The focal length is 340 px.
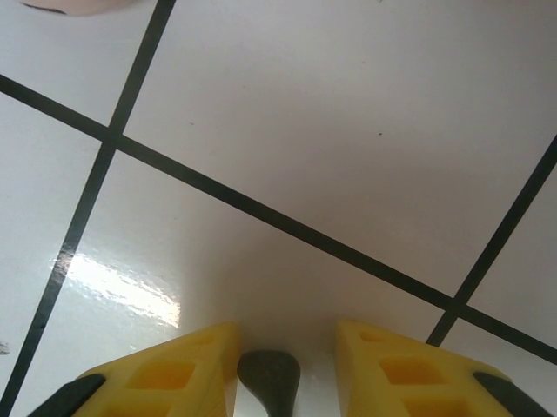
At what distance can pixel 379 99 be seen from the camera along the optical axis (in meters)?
0.082

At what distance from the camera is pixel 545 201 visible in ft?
0.279

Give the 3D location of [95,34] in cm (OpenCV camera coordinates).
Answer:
(-4.4, -4.3, 8.2)

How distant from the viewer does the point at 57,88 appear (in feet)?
0.277

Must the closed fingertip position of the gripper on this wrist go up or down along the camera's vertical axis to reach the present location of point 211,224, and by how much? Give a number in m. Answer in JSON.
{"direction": "up", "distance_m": 0.031}

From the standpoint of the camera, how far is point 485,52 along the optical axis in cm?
8.0

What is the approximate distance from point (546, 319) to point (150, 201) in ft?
0.357

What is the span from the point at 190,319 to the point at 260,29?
76mm

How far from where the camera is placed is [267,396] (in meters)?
0.090

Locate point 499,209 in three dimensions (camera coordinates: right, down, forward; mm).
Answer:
(56, -1, 86)

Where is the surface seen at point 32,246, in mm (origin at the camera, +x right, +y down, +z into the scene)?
(-66, 9, 92)

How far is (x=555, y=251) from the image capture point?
0.087 metres

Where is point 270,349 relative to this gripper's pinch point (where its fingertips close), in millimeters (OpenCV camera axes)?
(-4, 4, 2)

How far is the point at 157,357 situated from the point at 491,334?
0.279 feet

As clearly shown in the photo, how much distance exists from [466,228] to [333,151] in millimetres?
39

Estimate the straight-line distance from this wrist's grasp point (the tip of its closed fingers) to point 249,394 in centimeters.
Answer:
2.1

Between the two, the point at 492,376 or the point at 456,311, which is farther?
the point at 456,311

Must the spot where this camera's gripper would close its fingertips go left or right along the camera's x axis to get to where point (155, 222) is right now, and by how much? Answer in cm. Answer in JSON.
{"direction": "left", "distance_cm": 3.4}

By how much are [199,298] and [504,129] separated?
0.289ft

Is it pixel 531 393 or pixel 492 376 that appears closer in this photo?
pixel 492 376

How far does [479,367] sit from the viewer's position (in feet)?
0.212

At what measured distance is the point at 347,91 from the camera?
8.2 cm

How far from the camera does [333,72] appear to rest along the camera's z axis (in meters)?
0.082
